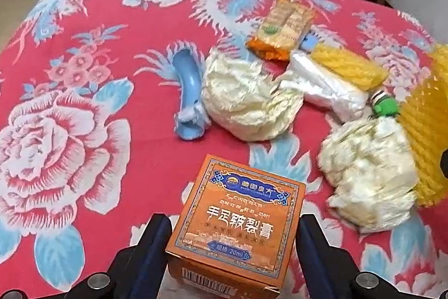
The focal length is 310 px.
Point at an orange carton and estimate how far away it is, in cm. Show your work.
Location: (237, 225)
Edges: (181, 214), (291, 248)
Apparent size = √((291 − 181)² + (248 − 214)²) = 115 px
Actual size ≈ 4.4 cm
Depth = focal length × actual size / apparent size = 310 × 4.4 / 115 = 11.9 cm
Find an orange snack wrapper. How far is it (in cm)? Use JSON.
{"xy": [283, 27], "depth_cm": 27.7}
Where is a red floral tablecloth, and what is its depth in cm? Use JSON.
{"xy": [53, 149], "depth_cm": 18.4}
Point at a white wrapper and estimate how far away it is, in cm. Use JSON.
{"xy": [323, 87], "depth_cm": 22.9}
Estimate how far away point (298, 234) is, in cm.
11.5
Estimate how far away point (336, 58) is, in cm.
23.1
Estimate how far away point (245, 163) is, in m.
0.203
